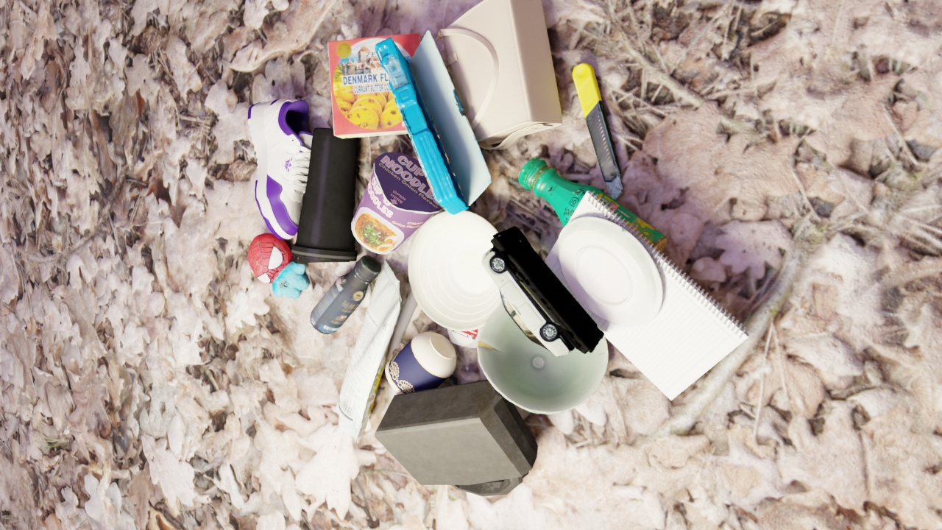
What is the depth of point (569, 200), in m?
0.851
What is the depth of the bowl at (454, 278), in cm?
99.6
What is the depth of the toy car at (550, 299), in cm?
88.5
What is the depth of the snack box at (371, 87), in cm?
102.7
